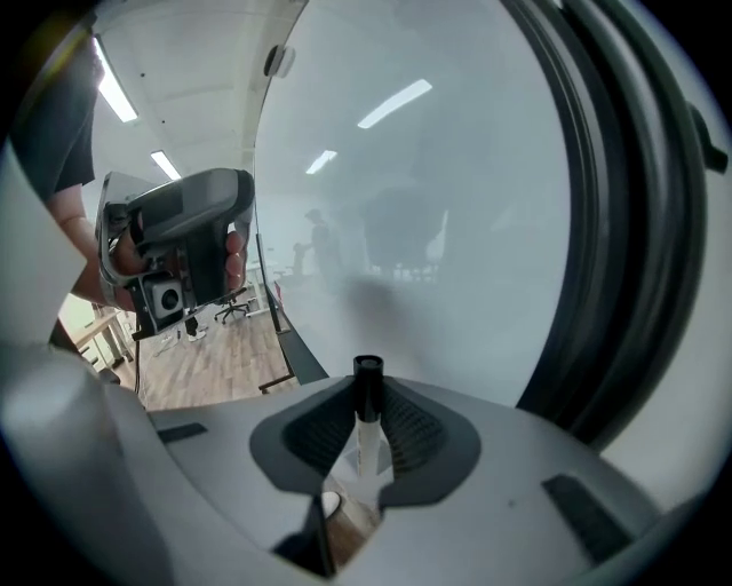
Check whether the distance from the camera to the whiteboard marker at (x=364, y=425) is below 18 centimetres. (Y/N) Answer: Y
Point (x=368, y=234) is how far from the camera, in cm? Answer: 13
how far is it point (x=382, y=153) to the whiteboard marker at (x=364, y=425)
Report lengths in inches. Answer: 7
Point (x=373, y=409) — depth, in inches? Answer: 4
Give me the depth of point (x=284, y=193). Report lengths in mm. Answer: 307
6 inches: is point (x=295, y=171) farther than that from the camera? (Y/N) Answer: Y
